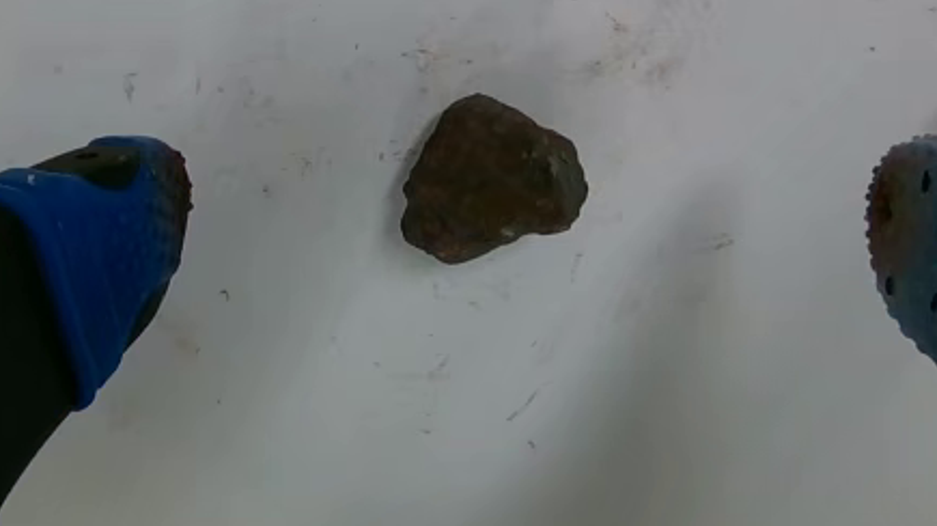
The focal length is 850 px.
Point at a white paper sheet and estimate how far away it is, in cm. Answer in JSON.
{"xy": [649, 443], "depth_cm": 16.7}
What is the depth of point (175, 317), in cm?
13.7
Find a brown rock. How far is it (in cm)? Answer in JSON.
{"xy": [496, 180], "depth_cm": 12.4}
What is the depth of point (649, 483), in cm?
17.0
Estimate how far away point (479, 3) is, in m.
0.133
